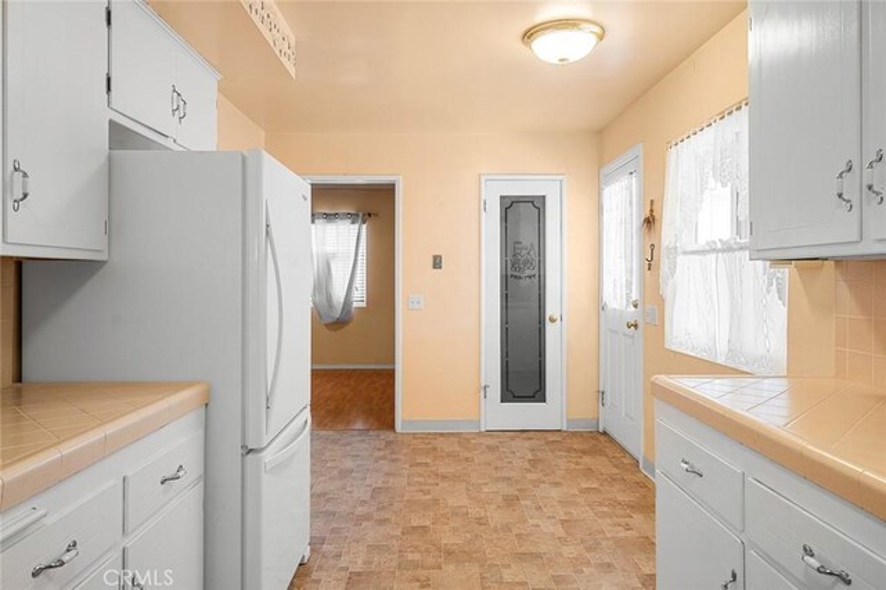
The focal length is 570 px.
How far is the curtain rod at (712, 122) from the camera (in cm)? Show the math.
Edges: (667, 147), (747, 100)
Real size ≈ 45.8 cm
Size in the image = √((747 - 667)² + (147 - 100)²) = 93 px
Distance from the camera = focal length · real size / size in the image = 570 · 45.8 / 93 = 280.7 cm
